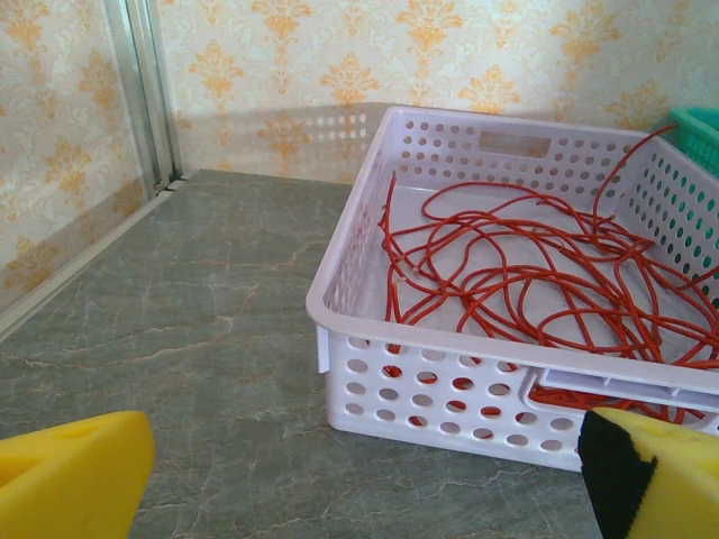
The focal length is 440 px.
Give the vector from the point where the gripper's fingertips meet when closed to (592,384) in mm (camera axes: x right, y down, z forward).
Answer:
(86, 7, 67)

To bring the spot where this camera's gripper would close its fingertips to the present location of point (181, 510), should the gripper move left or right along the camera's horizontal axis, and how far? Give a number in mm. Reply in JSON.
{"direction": "left", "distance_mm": 74}

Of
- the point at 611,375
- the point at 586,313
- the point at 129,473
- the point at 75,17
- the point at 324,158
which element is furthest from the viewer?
the point at 324,158

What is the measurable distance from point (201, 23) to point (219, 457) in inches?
16.66

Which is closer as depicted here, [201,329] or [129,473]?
[129,473]

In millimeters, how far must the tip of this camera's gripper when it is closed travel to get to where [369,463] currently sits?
126

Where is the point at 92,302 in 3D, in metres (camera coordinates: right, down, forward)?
(-0.174, 0.021, 0.293)

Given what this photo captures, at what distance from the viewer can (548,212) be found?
424mm

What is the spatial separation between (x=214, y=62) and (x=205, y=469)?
0.41 m

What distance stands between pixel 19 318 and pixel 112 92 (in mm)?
268

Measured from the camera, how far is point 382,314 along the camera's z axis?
0.943ft

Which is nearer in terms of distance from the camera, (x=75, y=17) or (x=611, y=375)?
(x=611, y=375)

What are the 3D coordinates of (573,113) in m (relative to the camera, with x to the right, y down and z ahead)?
(0.218, -0.156, 0.436)

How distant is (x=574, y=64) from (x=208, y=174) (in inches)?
15.11

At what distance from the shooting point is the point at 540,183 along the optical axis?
436 millimetres

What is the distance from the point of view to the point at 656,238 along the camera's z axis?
0.37 meters

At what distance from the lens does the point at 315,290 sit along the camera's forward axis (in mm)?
180

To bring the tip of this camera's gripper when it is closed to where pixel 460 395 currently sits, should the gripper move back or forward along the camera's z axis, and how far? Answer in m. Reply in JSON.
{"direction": "forward", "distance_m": 0.088}

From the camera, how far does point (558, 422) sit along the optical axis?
18.5 cm

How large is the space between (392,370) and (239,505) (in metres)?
0.09

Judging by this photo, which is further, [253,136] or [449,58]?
[253,136]

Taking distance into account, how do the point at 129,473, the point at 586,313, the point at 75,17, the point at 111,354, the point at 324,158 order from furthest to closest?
the point at 324,158 > the point at 75,17 > the point at 586,313 > the point at 111,354 > the point at 129,473

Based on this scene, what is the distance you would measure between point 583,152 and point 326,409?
0.35 m

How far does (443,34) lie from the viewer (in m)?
0.42

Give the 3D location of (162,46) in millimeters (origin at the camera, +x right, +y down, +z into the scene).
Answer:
(-201, -235, 459)

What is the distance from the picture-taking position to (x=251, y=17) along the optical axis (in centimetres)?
43.4

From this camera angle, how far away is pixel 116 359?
252 mm
